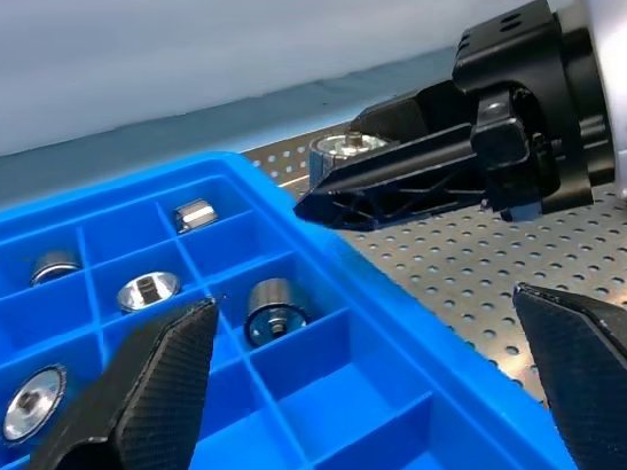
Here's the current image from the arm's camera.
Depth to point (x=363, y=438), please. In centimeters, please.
Roughly 14.9 centimeters from the viewpoint.
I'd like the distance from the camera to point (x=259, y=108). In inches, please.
It's 22.4 inches away.
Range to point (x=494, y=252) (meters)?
That's 0.297 meters.
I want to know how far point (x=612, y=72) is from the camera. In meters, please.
The camera is 0.112 meters from point (x=612, y=72).
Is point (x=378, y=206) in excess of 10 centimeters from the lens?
yep
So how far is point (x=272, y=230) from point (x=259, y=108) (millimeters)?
That's roughly 345 millimeters.
